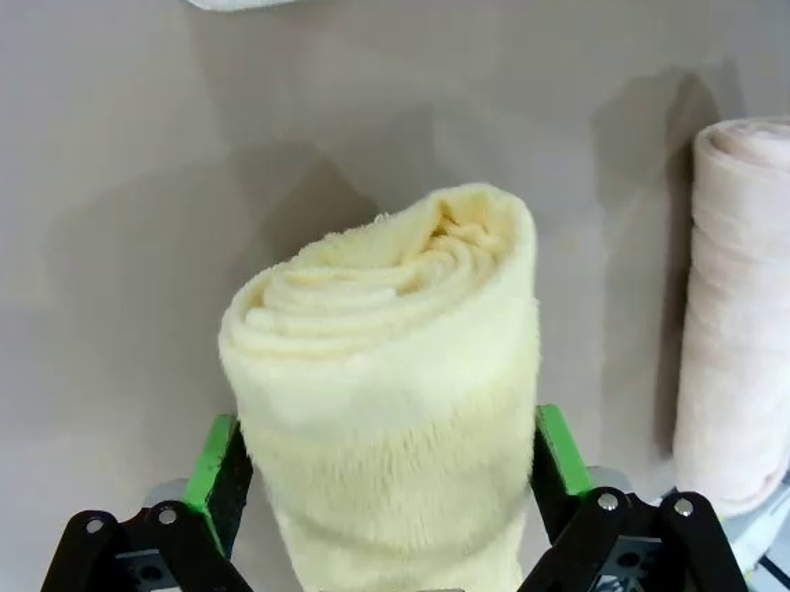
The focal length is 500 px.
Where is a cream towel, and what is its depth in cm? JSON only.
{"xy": [378, 354], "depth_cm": 9.2}
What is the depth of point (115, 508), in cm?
15.5
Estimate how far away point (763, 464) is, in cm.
19.7
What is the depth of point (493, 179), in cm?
16.4
